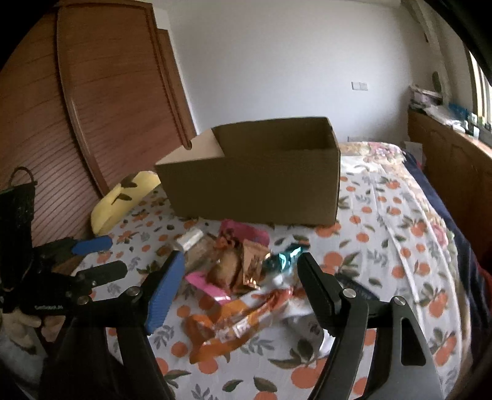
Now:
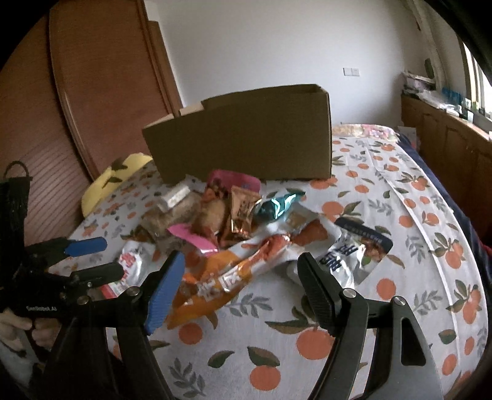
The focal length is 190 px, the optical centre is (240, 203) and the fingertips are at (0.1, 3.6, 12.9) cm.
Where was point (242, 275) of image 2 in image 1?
[251, 324]
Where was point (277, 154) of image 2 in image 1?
[286, 203]
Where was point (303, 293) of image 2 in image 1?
[300, 336]
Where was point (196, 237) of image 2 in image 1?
[211, 286]
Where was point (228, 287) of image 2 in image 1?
[240, 333]
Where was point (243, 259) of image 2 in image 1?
[253, 310]
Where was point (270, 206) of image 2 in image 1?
[277, 260]
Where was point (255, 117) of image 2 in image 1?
[267, 169]
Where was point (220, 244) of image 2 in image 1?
[232, 291]
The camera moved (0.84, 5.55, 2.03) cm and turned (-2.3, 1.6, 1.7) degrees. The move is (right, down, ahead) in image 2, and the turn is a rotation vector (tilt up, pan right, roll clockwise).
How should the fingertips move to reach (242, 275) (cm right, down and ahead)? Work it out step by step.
Match in image 1: (251, 324)
Lens distortion: too large to triangulate
Depth ≈ 14.7 cm
Right of the camera ≈ 0.1 cm
Down from the camera ≈ 5.9 cm
From the fingertips = (right, down, depth) − fingertips = (0.1, 5.9, 14.7) − (0.1, 3.6, 12.9) = (0.0, 2.3, 1.8) cm
Is that point where the fingertips would close? no
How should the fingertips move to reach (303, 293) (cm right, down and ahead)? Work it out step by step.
Match in image 1: (300, 336)
Lens distortion: too large to triangulate
Depth ≈ 13.8 cm
Right of the camera ≈ 5.1 cm
Down from the camera ≈ 7.4 cm
From the fingertips = (right, down, depth) − fingertips = (5.1, 7.4, 13.8) − (0.1, 3.6, 12.9) = (5.0, 3.8, 0.9) cm
Is that point where the fingertips would close? no
